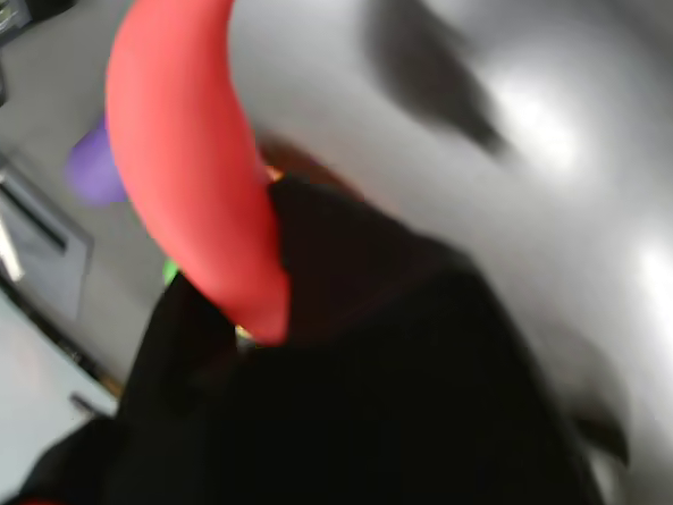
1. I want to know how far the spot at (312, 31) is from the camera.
Approx. 18.3 cm
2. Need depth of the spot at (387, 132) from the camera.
Approx. 20.1 cm
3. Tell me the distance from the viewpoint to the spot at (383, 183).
Approx. 21.8 cm
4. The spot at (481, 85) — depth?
Approx. 17.4 cm
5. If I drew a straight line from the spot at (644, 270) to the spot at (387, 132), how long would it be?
Approx. 13.6 cm
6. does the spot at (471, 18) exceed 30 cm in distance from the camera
No
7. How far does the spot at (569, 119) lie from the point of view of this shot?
Approx. 16.7 cm
